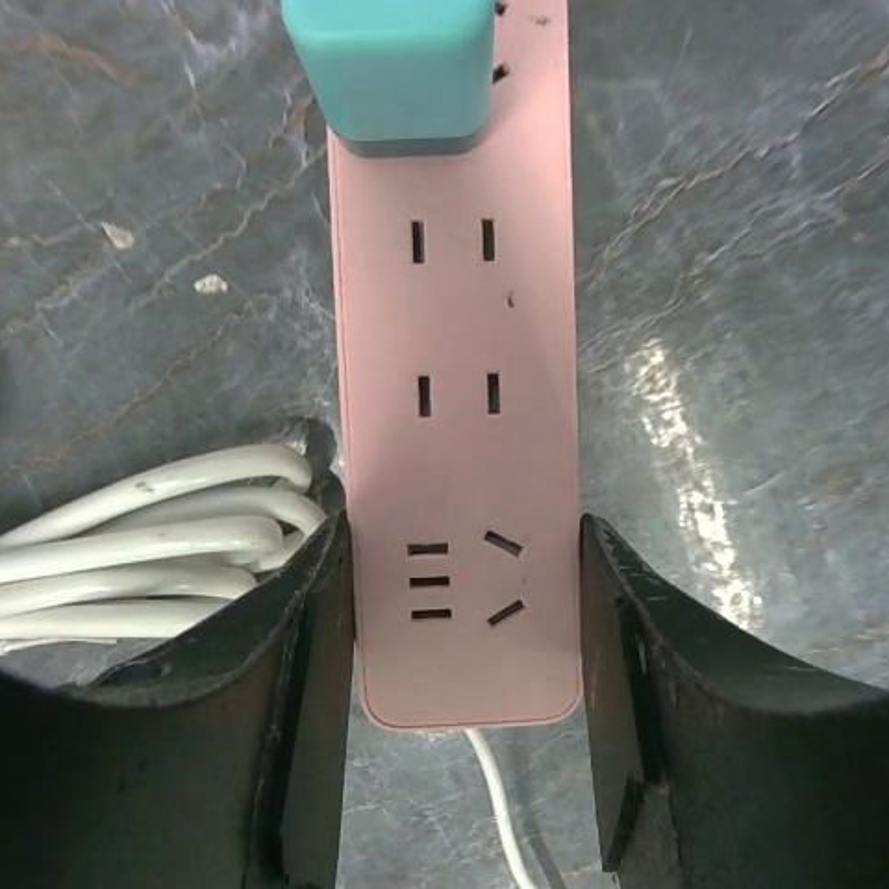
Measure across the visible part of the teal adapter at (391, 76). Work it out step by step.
True size ≈ 2.5 cm
Edges: (306, 76), (491, 76)
Size in the image = 491 - 306 = 185 px
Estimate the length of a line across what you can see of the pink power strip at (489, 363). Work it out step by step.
True size ≈ 4.2 cm
Edges: (341, 368), (574, 361)
Size in the image = sqrt((574 - 341)^2 + (368 - 361)^2) = 233 px
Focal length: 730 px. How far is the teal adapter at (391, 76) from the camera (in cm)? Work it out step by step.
Distance = focal length * true size / size in the image = 730 * 2.5 / 185 = 9.9 cm
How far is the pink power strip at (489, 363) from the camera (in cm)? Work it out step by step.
Distance = focal length * true size / size in the image = 730 * 4.2 / 233 = 13.2 cm
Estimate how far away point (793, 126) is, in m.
0.166
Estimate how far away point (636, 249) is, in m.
0.172
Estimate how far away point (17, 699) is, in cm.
4.0
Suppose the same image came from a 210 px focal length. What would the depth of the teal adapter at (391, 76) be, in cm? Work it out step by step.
Distance = focal length * true size / size in the image = 210 * 2.5 / 185 = 2.8 cm
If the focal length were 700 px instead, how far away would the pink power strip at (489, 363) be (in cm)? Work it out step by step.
Distance = focal length * true size / size in the image = 700 * 4.2 / 233 = 12.6 cm
